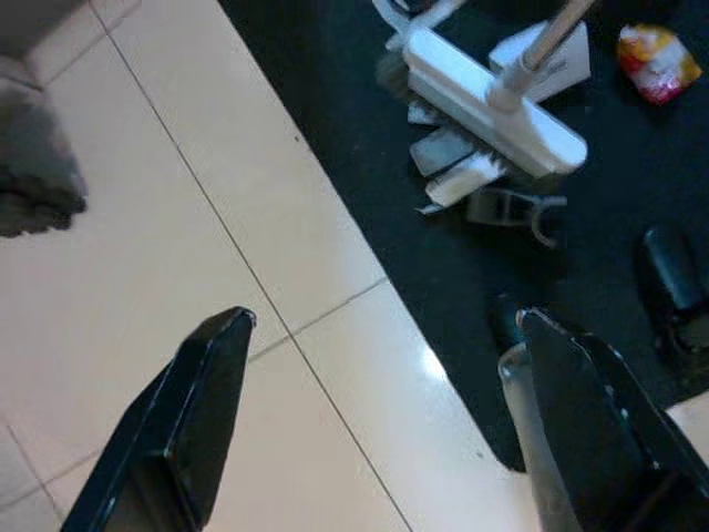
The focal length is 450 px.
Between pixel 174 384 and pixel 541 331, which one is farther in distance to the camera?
pixel 541 331

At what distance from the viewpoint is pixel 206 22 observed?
27.72 inches

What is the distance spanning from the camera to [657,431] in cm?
6.8

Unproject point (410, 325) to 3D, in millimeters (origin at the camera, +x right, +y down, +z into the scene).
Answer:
(77, 94, 666)

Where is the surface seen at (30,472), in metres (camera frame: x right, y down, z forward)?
(-0.602, 0.388, 0.819)

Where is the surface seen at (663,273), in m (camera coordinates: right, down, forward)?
(0.399, 0.015, 0.585)

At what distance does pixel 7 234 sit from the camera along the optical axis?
2.544ft

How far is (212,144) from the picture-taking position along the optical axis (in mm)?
710

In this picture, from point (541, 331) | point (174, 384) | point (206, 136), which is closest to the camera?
point (174, 384)

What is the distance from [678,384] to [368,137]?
1.771 feet

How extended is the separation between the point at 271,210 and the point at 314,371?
260mm

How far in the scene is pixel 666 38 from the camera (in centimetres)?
52.8

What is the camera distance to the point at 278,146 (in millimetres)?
685

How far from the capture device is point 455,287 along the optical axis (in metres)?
0.643

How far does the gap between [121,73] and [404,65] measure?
1.802ft

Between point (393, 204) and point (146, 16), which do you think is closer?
point (393, 204)

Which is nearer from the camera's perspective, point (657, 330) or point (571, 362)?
point (571, 362)

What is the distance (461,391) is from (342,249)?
27.3 centimetres

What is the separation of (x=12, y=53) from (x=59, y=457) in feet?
2.325

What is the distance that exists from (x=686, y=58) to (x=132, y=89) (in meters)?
0.794

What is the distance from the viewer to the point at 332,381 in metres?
0.696

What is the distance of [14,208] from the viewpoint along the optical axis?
68.0 centimetres

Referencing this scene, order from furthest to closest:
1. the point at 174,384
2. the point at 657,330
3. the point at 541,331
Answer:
the point at 657,330 → the point at 541,331 → the point at 174,384
